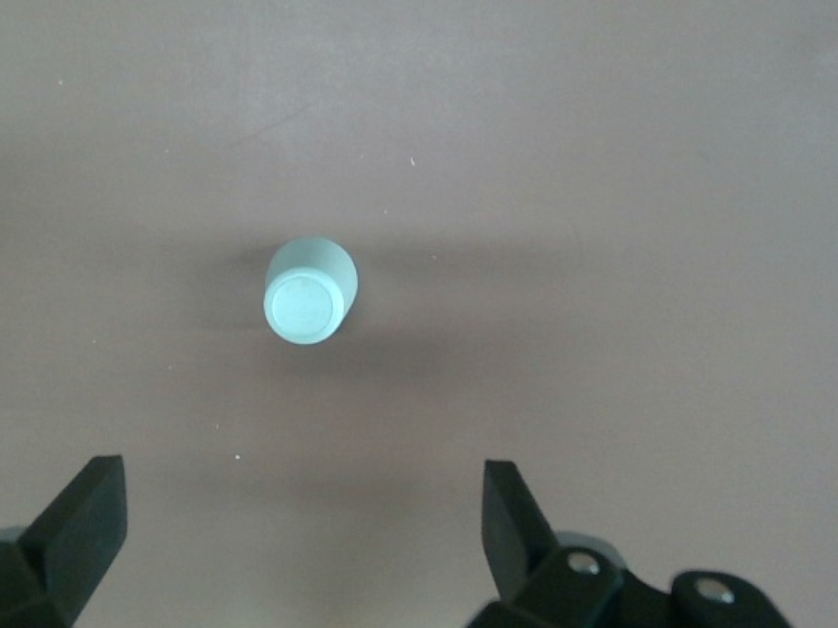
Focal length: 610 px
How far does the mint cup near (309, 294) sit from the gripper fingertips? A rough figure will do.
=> approximately 263 mm
